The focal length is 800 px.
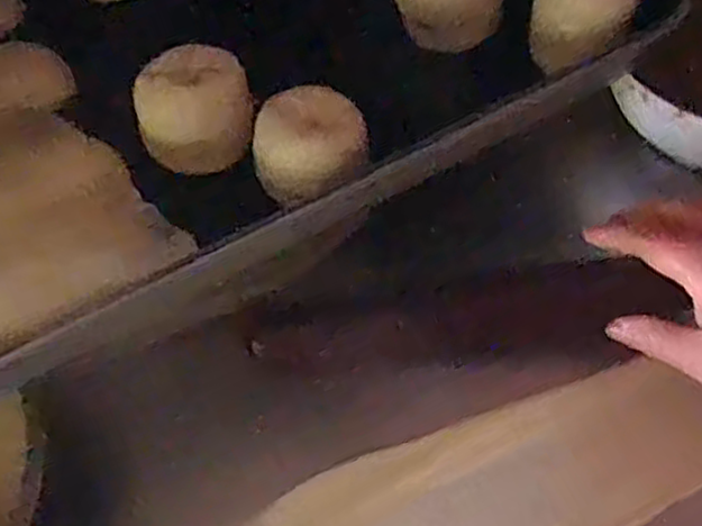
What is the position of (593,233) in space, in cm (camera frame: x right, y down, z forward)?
(13.2, -1.6, 42.5)

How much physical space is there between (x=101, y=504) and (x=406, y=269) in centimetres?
21.0

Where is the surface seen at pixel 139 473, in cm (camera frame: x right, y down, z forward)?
(-11.3, 11.5, 44.6)

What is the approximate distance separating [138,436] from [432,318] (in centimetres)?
17.8

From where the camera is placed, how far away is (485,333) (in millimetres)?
471

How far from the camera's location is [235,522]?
0.463m

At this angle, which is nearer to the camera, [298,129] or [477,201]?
[298,129]

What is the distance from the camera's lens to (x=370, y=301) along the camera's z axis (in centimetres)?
47.9

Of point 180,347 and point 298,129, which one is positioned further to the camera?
point 180,347

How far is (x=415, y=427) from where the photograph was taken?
477 mm

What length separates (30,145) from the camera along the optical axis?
0.444m

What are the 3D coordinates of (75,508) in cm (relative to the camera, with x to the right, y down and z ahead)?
(-14.1, 12.7, 42.7)

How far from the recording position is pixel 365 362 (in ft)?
1.571

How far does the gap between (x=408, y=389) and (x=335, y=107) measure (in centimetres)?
17.4

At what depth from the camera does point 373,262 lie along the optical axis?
1.568ft

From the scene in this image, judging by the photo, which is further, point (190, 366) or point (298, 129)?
point (190, 366)

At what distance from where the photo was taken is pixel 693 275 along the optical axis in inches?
15.05

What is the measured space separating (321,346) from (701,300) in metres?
0.215

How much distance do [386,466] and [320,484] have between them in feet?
0.132

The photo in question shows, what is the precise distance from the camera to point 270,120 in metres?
0.406

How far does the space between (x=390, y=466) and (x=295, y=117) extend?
21.0 centimetres
